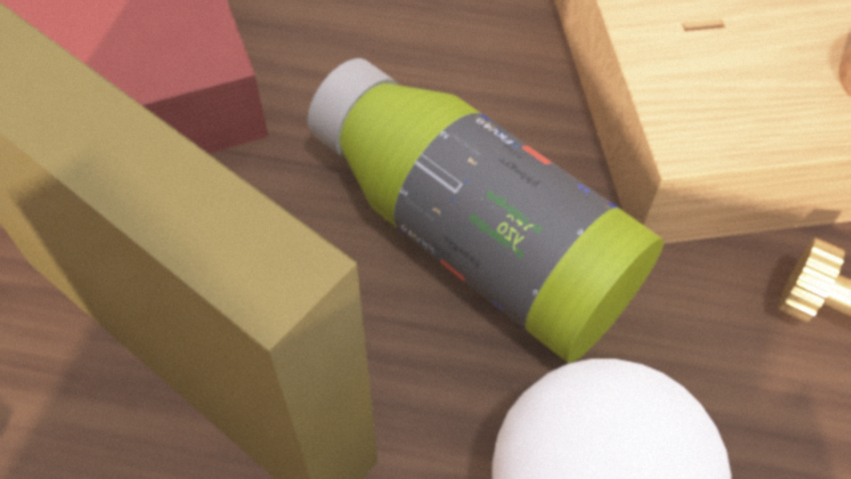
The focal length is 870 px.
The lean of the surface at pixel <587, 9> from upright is 0°.
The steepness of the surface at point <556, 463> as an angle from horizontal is 36°.
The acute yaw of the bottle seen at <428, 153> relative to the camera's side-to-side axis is 43°.
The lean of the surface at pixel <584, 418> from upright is 67°.
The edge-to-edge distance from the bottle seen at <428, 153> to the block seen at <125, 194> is 5.2 centimeters.
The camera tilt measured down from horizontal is 57°.
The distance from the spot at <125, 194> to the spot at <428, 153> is 10.6 centimeters.
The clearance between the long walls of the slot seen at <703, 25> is 0.4 centimeters.
